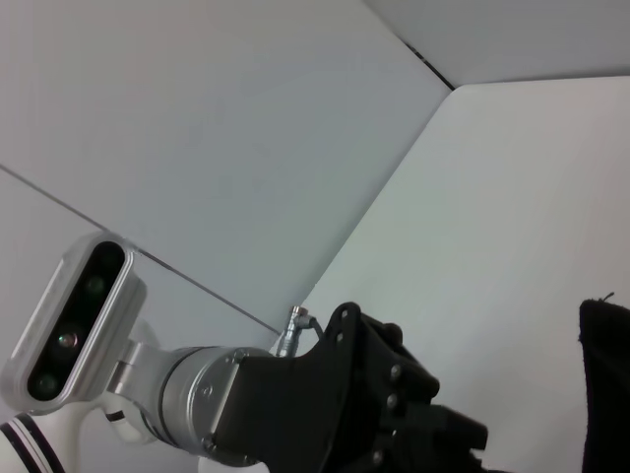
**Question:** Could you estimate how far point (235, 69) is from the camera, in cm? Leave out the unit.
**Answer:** 70.6

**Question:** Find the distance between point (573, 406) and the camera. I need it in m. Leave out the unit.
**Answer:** 0.400

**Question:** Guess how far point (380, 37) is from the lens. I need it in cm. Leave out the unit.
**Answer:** 76.1

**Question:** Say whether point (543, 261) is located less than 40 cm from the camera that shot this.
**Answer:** No

